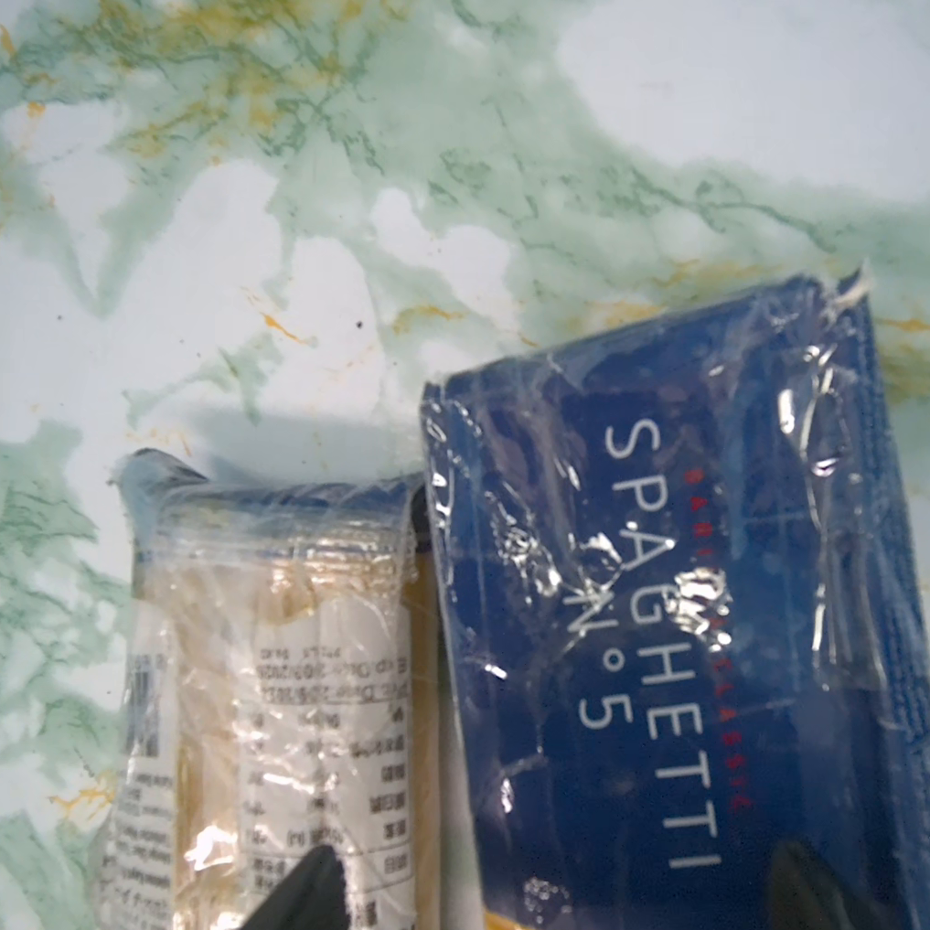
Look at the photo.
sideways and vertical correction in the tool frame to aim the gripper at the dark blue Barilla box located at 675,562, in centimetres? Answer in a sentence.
The gripper should go 2.0 centimeters right and 4.1 centimeters up.
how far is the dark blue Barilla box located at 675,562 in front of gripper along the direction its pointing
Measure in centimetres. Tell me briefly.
1.8 centimeters.
